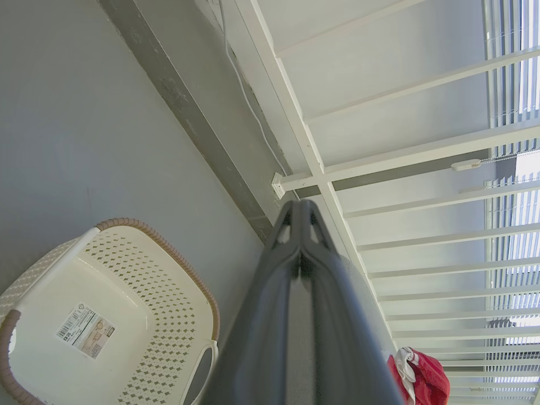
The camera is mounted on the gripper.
Query: Quick one: the spot at pixel (152,290) or the spot at pixel (252,106), which is farther out from the camera?
A. the spot at pixel (152,290) B. the spot at pixel (252,106)
Result: B. the spot at pixel (252,106)
Query: Quick one: the spot at pixel (52,328) or the spot at pixel (412,334), which is farther out from the camera?
A. the spot at pixel (412,334) B. the spot at pixel (52,328)
Result: A. the spot at pixel (412,334)
Query: Quick one: the spot at pixel (30,142) or the spot at pixel (167,201), which is farther out from the camera?
A. the spot at pixel (30,142) B. the spot at pixel (167,201)
Result: B. the spot at pixel (167,201)
Query: Depth to the spot at pixel (152,345), please.
A. 9.3 inches B. 4.4 inches C. 20.0 inches D. 42.8 inches
Result: C. 20.0 inches
Query: What is the true 3D distance from the spot at pixel (167,201) to the spot at pixel (152,290)?
A. 7.6 inches B. 32.6 inches C. 15.7 inches
Result: A. 7.6 inches
Query: How much is the distance from the spot at pixel (252,106) to the spot at pixel (152,345)?
A. 56.1 inches B. 27.5 inches
Result: B. 27.5 inches
